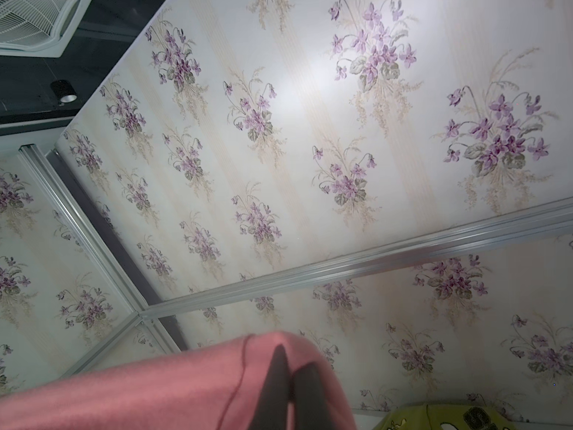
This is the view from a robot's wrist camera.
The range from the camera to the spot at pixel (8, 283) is 62.3cm.
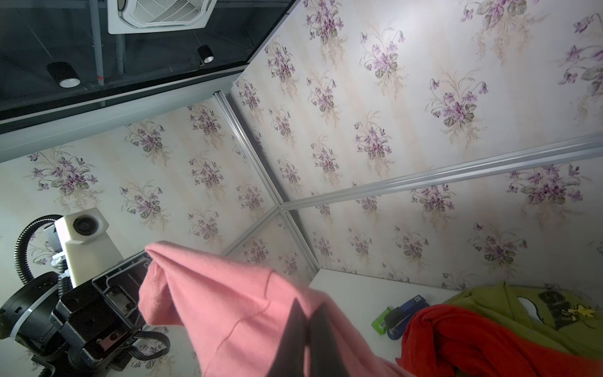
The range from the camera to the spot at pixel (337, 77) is 65.5cm.
